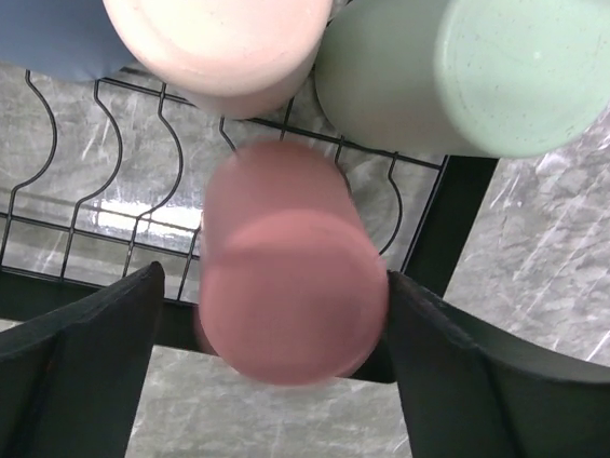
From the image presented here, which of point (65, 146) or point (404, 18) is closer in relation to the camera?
point (404, 18)

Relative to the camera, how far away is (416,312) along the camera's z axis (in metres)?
0.113

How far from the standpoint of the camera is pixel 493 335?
0.090m

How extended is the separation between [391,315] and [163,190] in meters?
0.182

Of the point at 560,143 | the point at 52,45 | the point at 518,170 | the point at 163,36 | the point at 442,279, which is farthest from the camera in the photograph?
the point at 518,170

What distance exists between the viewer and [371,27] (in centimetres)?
16.3

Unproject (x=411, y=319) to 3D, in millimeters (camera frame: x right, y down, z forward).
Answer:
(29, 25, 117)

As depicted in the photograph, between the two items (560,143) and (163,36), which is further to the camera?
(560,143)

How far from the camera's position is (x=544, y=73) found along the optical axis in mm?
123

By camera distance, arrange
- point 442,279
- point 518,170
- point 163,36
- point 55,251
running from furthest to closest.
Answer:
point 518,170 > point 55,251 > point 442,279 > point 163,36

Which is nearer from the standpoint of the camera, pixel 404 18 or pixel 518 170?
pixel 404 18

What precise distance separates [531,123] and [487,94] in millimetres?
17

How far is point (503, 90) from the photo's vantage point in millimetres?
123

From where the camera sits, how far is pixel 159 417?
0.319 m

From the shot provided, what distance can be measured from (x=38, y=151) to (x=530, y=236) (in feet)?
1.118

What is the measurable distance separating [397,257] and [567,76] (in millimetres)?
194

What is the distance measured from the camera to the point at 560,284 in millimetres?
334

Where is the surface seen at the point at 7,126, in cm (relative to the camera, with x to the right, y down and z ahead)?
(-17.8, -6.1, 24.4)

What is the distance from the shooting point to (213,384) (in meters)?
0.317

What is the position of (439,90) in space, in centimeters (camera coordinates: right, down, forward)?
(3.9, -4.0, 12.3)

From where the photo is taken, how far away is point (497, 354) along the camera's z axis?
0.255 feet

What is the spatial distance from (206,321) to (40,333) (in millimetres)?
53

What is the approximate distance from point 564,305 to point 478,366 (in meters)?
0.318
